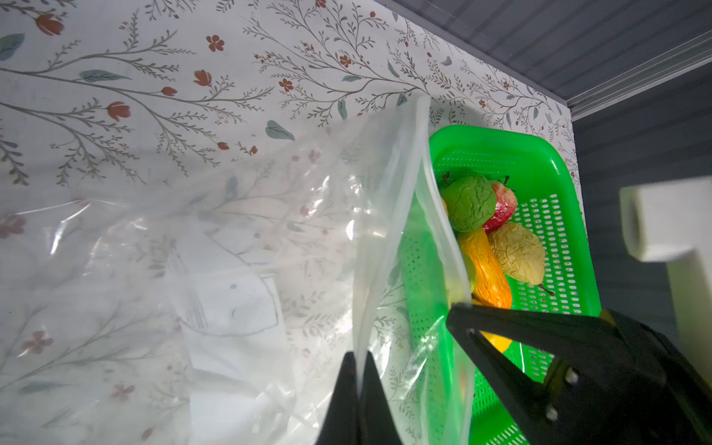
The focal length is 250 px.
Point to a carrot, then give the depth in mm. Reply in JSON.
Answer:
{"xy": [487, 265], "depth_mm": 318}

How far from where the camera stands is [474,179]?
0.964 feet

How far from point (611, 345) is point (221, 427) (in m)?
0.273

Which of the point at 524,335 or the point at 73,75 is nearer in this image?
the point at 524,335

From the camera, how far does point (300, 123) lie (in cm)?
28.0

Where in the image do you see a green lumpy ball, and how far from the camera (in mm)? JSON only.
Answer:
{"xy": [468, 202], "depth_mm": 289}

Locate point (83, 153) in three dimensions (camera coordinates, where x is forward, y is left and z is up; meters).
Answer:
(0.196, 0.215, 0.051)

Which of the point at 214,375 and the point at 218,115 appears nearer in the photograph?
the point at 214,375

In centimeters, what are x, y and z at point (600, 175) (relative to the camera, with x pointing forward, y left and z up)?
(57.5, -56.3, 10.1)

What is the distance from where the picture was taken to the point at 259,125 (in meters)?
0.261

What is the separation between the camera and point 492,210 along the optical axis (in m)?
0.299

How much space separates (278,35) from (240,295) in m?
0.267

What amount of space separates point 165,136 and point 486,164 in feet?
1.163

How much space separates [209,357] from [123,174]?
159 millimetres

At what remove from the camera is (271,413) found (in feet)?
0.749

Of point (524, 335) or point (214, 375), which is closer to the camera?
point (524, 335)

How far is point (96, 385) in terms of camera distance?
0.182 m

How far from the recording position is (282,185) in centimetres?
26.2

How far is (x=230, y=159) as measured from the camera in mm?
243
